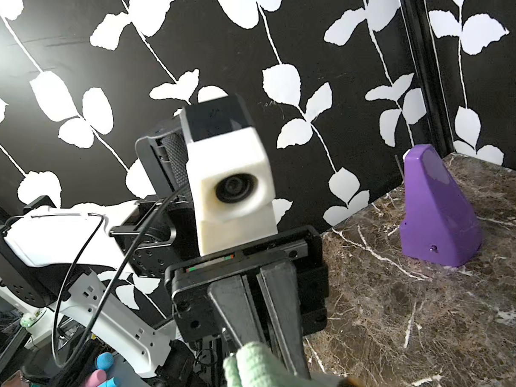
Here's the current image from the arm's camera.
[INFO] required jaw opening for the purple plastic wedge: 10.9 cm
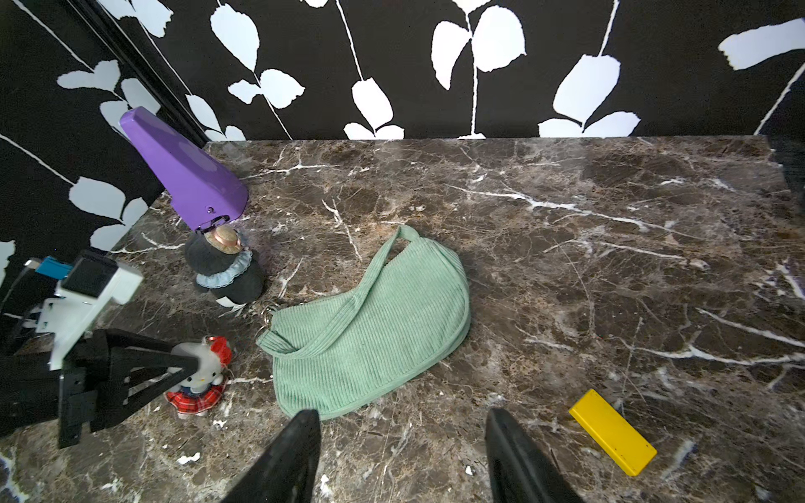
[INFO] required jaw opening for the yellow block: 3.1 cm
